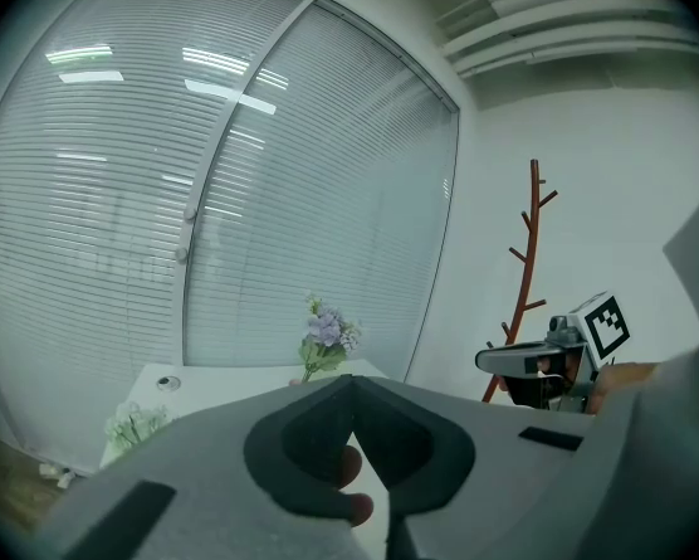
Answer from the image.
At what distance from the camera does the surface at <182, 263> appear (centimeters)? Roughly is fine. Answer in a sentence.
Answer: The range from the camera to the surface at <182, 263> is 41 centimeters.
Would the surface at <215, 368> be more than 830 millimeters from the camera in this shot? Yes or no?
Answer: no
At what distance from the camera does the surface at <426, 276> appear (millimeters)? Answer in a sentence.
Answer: The surface at <426, 276> lies at roughly 987 millimeters from the camera.
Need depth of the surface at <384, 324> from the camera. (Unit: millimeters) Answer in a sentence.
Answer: The distance between the lens and the surface at <384, 324> is 869 millimeters.
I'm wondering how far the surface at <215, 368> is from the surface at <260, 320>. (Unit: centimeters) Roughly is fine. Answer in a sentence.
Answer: The direct distance between the surface at <260, 320> and the surface at <215, 368> works out to 21 centimeters.
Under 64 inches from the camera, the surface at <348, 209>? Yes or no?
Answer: yes
